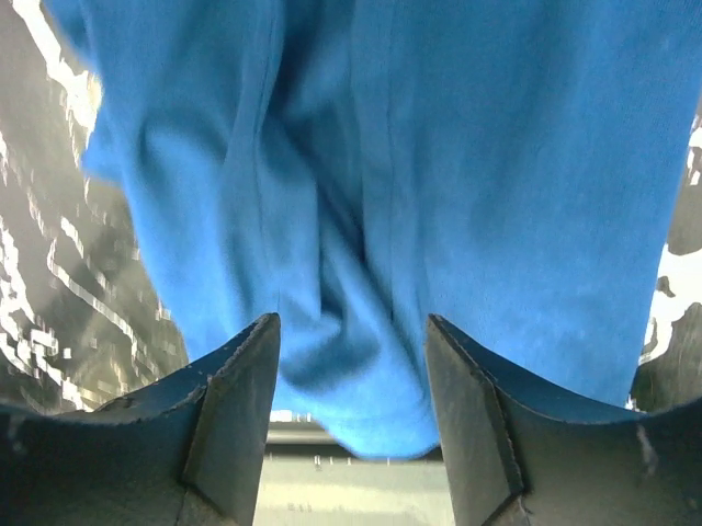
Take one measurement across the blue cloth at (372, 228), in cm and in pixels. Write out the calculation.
Actual size ≈ 19.7 cm
Edges: (135, 228), (667, 228)
Size in pixels = 667 - 135 = 532 px
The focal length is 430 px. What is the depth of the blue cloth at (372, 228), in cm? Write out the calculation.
Distance = focal length × actual size / size in pixels = 430 × 19.7 / 532 = 15.9 cm
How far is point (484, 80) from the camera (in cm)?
13.5
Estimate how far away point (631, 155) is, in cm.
14.1
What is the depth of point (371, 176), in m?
0.157
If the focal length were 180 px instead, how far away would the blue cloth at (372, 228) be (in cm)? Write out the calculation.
Distance = focal length × actual size / size in pixels = 180 × 19.7 / 532 = 6.7 cm
